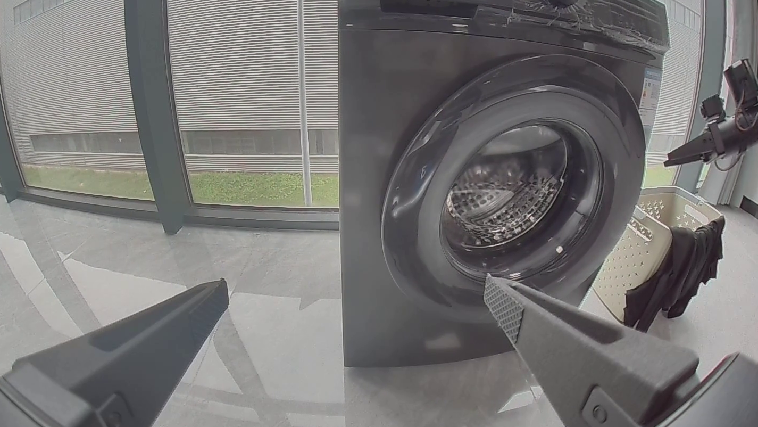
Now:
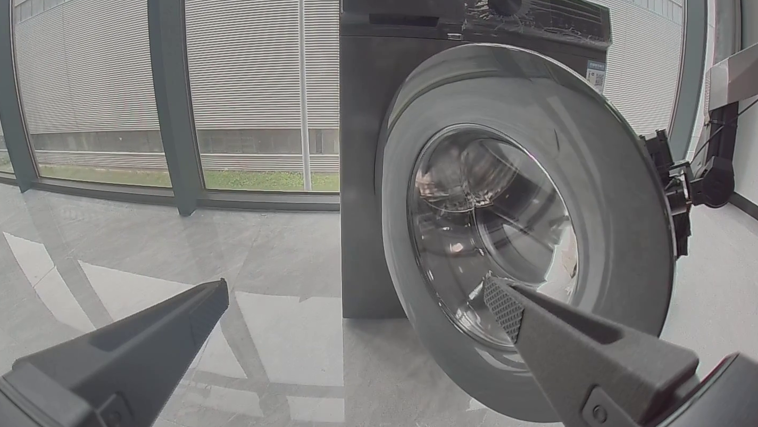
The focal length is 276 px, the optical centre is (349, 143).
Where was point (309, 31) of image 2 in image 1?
[309, 30]
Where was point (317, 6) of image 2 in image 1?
[317, 4]
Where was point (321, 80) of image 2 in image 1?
[320, 82]
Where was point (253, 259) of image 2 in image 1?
[243, 288]
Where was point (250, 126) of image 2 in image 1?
[241, 136]
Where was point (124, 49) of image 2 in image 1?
[105, 51]
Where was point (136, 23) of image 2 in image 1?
[117, 22]
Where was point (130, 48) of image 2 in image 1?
[110, 50]
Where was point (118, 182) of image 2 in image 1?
[104, 194]
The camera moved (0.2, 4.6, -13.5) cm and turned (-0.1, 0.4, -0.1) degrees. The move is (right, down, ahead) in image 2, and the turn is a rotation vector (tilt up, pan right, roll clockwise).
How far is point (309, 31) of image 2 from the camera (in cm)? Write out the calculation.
Match in image 1: (309, 30)
Lens distortion: small
Without the rotation = (309, 30) rotated by (0.1, -0.4, 0.1) degrees = (307, 29)
Disparity in x = 307 - 309 = -2 px, too small to triangulate
Depth by eye ~ 106.1 cm
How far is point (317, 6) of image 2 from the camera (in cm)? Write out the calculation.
Match in image 1: (317, 4)
Lens distortion: too large to triangulate
Depth by eye ~ 102.9 cm
